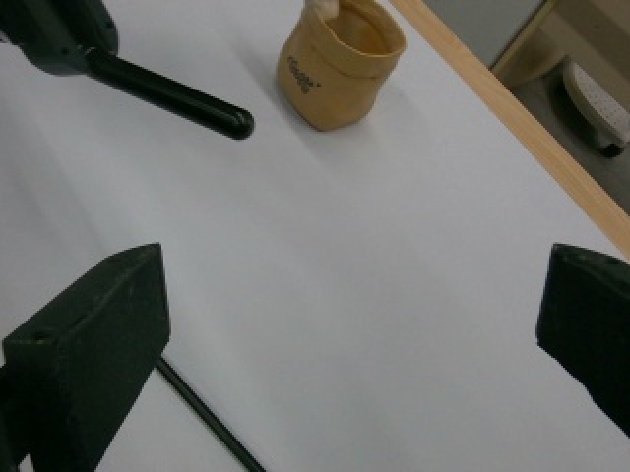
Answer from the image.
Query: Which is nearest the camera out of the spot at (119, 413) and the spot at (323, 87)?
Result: spot at (119, 413)
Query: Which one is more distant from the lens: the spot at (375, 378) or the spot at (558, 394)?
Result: spot at (558, 394)
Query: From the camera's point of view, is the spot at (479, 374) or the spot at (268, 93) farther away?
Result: spot at (268, 93)
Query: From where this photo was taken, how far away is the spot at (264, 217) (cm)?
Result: 28.6
